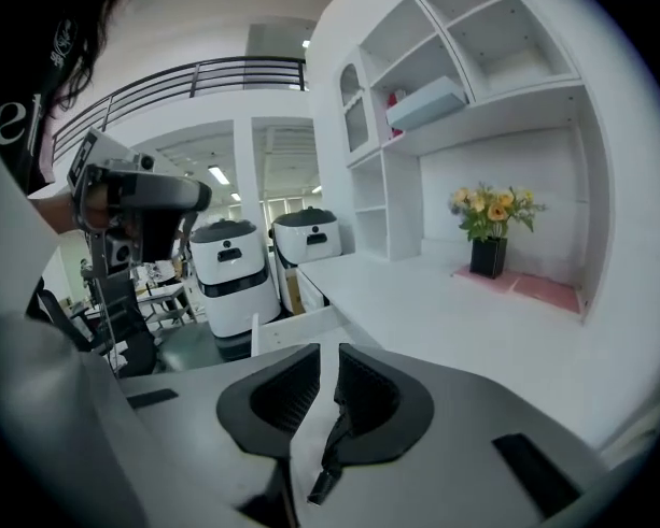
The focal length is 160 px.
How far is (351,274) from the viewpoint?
639 mm

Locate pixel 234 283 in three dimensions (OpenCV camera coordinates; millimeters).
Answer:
(-691, 140, 1080)

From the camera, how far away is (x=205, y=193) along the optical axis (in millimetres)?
111

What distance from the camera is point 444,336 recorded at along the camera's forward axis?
261mm

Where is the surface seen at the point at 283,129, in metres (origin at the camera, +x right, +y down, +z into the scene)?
(-0.691, -1.990, 1.962)

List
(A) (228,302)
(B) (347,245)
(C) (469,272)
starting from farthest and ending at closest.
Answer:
(B) (347,245) > (A) (228,302) > (C) (469,272)

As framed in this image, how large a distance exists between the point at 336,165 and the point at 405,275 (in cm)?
135.0

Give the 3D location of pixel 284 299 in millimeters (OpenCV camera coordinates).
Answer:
(-397, 312, 1389)

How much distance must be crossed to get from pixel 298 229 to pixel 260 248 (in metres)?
0.340

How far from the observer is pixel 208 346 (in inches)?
46.21

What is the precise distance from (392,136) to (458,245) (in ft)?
1.863

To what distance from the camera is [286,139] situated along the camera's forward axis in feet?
7.449

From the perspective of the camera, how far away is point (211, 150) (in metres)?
2.059

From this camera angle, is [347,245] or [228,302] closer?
[228,302]

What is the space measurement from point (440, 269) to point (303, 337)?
55.2 centimetres

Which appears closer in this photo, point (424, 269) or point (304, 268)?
point (424, 269)

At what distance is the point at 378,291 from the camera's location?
0.476 m

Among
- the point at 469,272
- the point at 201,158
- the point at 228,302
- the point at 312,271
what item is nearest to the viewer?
the point at 469,272

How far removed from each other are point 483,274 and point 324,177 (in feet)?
5.886

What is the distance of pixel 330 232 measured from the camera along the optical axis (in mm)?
1295

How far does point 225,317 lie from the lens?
1089 mm

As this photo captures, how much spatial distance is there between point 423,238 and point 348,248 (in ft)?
2.816

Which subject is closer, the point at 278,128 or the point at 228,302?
the point at 228,302
